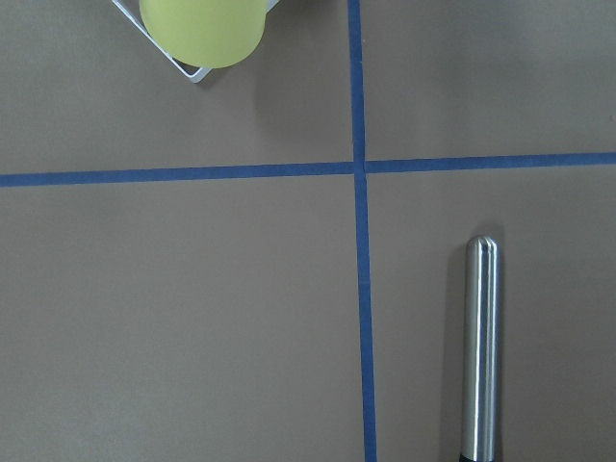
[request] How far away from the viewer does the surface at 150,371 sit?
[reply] About 36.3 cm
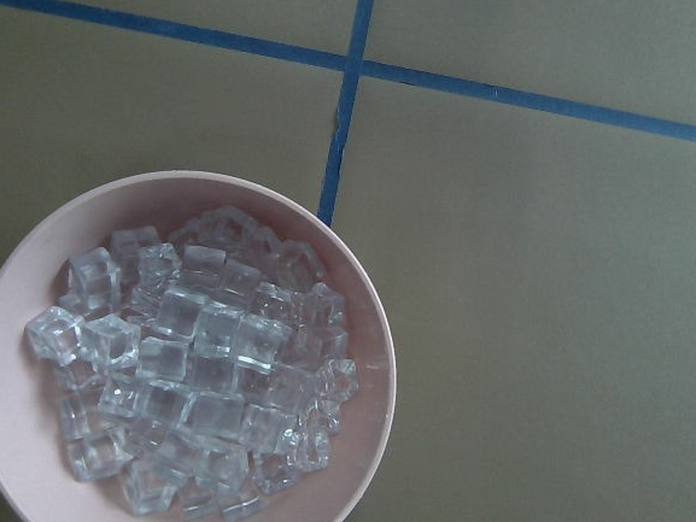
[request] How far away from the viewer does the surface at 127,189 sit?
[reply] About 26.9 cm
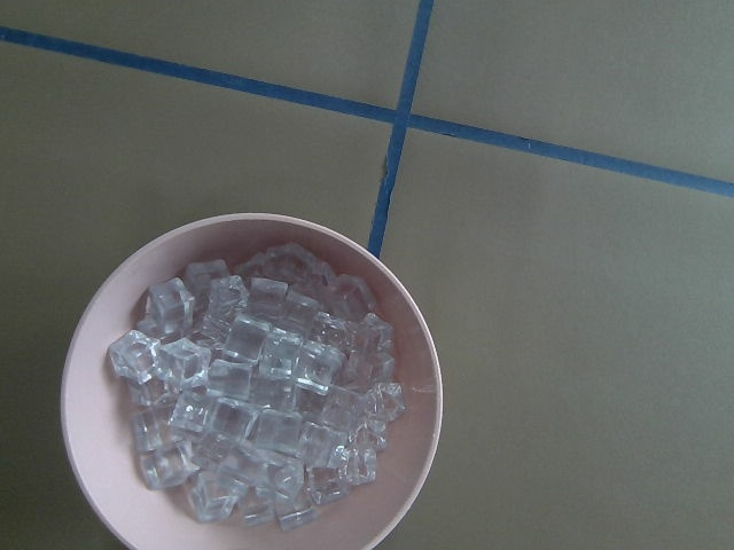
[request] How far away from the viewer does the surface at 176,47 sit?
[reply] About 38.1 cm
